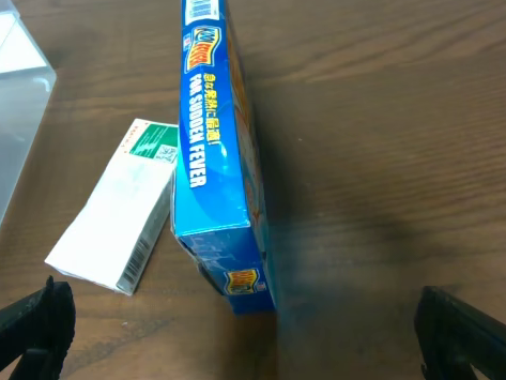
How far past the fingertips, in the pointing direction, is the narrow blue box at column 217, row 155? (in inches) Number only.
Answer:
2.0
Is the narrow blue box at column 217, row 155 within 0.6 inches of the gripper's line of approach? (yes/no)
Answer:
no
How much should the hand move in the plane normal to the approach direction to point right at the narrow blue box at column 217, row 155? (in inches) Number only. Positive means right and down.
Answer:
(-0.4, -1.1)
